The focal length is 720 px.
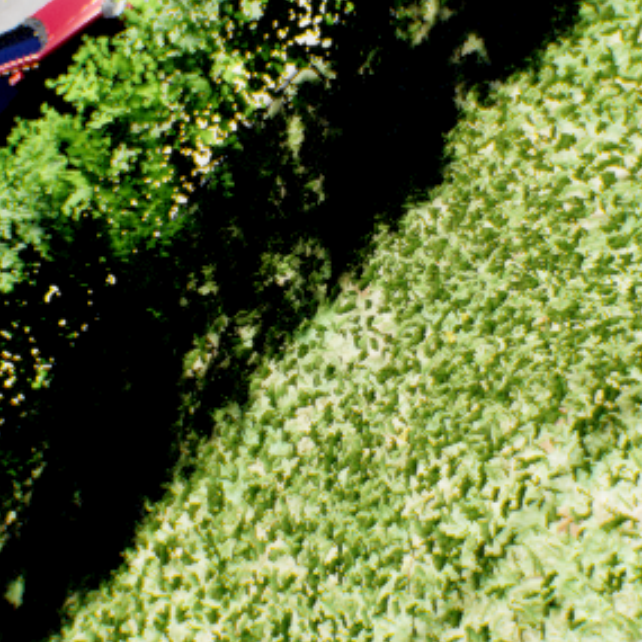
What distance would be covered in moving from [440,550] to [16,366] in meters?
4.00

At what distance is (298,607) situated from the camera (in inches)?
182

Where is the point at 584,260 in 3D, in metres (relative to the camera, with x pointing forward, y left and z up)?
(4.31, -1.60, 0.38)

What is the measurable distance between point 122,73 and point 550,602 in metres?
5.16

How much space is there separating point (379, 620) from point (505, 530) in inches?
36.9

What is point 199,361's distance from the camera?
20.5ft

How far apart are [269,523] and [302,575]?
434 mm

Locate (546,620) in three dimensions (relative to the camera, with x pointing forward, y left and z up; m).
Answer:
(3.77, -1.16, -1.53)

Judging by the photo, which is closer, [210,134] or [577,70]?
[577,70]

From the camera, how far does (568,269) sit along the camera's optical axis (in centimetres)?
444

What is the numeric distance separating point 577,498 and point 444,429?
2.93 feet

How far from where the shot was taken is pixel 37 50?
27.5 feet

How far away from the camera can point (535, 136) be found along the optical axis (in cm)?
501

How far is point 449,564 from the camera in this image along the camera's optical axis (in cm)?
416

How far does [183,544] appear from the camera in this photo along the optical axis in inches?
216

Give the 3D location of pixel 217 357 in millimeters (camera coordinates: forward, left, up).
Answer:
(6007, 848, -282)

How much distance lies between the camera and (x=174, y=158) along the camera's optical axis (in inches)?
234

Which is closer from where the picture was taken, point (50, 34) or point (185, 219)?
point (185, 219)

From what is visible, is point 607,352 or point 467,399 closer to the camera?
point 607,352

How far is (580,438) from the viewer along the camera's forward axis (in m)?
3.97

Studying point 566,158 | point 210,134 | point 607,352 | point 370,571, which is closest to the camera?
point 607,352

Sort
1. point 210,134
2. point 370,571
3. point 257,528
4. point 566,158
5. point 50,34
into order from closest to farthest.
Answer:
point 370,571, point 566,158, point 257,528, point 210,134, point 50,34

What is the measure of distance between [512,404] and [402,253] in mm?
1466
